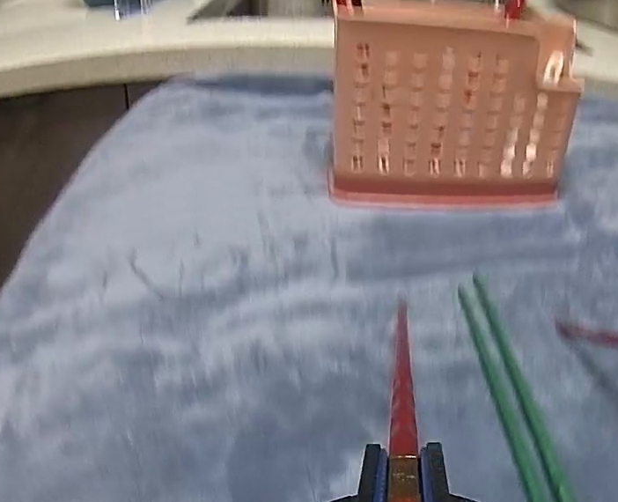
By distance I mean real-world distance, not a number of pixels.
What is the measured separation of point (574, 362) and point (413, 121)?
0.645 feet

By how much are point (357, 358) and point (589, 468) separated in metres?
0.132

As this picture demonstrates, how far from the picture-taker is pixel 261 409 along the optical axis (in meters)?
0.253

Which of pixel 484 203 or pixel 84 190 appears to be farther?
pixel 84 190

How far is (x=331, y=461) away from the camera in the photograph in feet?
0.752

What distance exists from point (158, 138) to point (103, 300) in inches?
9.52

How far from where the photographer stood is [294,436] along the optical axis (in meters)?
0.241

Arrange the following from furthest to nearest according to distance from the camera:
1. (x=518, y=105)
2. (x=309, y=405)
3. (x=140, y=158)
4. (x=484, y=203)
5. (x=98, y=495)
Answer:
(x=140, y=158), (x=484, y=203), (x=518, y=105), (x=309, y=405), (x=98, y=495)

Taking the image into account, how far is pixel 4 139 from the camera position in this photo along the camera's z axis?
683mm

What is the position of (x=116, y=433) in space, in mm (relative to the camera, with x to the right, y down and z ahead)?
(-95, 84, 239)

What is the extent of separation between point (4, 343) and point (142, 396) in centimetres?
11.5

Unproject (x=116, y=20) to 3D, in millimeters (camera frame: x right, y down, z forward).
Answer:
(-304, -355, 746)

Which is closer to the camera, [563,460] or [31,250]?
[563,460]

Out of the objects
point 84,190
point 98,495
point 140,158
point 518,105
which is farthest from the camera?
point 140,158

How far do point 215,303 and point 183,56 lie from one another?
1.332 feet

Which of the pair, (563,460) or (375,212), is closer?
(563,460)

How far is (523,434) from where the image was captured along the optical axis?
0.236m

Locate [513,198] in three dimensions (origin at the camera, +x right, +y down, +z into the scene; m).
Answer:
(0.159, -0.044, 0.405)

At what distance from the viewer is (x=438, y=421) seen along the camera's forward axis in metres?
0.246

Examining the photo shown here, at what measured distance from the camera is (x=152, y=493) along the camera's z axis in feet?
0.708

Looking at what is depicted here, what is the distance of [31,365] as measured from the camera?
0.911ft

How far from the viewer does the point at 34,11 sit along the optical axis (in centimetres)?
91.5

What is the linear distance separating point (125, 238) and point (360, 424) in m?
0.224
